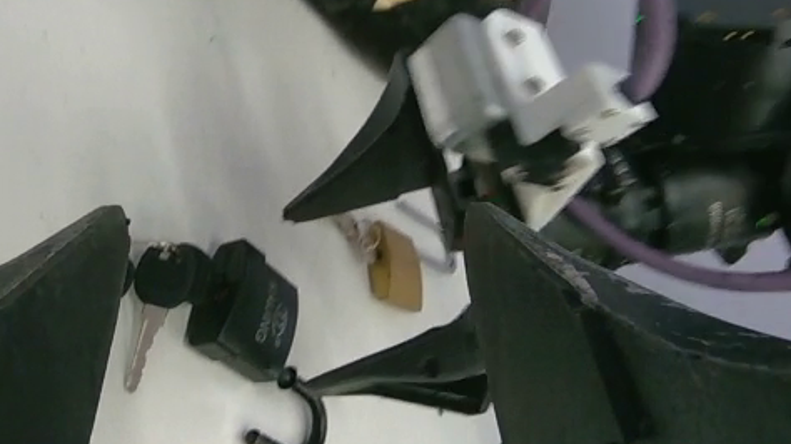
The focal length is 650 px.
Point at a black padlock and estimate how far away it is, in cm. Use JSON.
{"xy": [244, 327], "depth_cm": 30.2}
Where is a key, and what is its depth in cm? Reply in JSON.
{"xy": [172, 269], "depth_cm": 28.6}
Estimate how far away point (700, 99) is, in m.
0.23
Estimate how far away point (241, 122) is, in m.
0.40
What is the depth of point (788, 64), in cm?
21.3
